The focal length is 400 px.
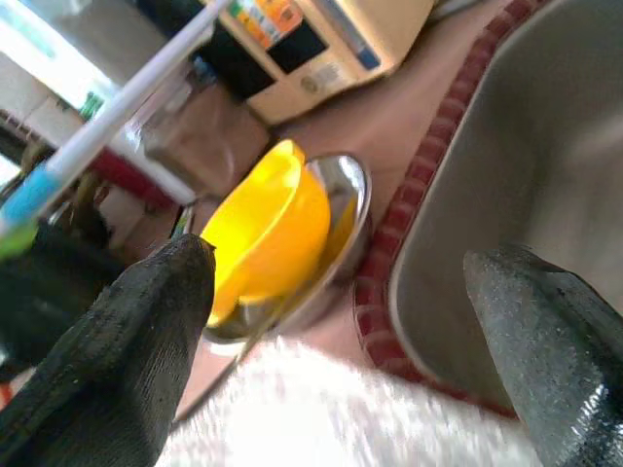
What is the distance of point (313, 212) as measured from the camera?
0.237 meters

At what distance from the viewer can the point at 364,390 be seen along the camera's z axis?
0.490ft

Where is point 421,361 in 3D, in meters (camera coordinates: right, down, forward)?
(0.059, 0.072, 0.205)

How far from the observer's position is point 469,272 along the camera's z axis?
0.333 ft

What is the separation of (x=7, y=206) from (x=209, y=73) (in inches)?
15.12

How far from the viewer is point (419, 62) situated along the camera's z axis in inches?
13.99

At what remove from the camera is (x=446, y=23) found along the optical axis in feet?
1.191

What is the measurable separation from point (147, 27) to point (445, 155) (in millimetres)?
366

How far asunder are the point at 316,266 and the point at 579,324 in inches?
6.92

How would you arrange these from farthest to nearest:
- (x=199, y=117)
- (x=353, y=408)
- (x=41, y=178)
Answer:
(x=199, y=117)
(x=353, y=408)
(x=41, y=178)

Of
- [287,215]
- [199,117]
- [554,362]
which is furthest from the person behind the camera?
[199,117]

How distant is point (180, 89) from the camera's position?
426 mm

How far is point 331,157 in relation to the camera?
278 millimetres

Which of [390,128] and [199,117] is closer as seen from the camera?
[390,128]

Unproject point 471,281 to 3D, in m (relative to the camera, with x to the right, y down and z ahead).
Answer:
(0.042, 0.014, 0.100)

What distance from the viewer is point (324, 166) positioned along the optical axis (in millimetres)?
279

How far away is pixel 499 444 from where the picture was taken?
0.109 meters

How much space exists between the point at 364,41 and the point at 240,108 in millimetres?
194

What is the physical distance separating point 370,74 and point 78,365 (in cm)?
34.1

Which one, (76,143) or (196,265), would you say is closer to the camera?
(196,265)

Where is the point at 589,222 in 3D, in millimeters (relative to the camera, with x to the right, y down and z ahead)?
(236, -4, 326)

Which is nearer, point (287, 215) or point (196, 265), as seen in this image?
point (196, 265)

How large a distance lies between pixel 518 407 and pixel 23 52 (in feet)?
1.871
